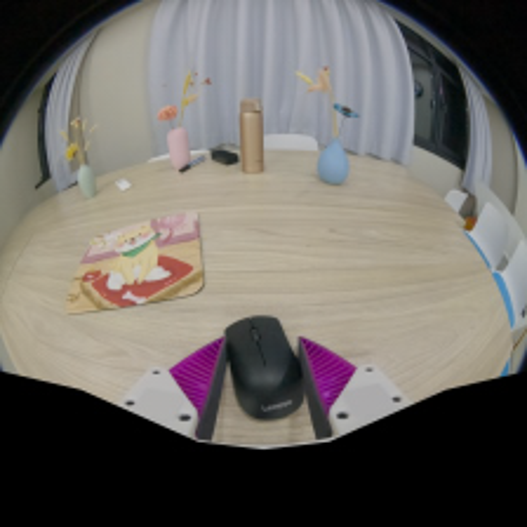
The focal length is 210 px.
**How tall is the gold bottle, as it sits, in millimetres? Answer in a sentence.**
It stands 203 mm high.

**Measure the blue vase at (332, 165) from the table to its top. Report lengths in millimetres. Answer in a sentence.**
It stands 110 mm high.

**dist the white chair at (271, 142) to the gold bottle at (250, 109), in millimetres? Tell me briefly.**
Approximately 705 mm.

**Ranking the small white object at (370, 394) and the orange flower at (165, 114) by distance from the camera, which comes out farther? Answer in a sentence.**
The farther one is the orange flower.

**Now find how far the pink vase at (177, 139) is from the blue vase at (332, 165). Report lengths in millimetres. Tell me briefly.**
About 473 mm apart.

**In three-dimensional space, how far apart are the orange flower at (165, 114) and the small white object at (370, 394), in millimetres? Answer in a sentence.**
It's about 714 mm.

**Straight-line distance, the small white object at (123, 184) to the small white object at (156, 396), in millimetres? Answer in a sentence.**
The distance is about 706 mm.

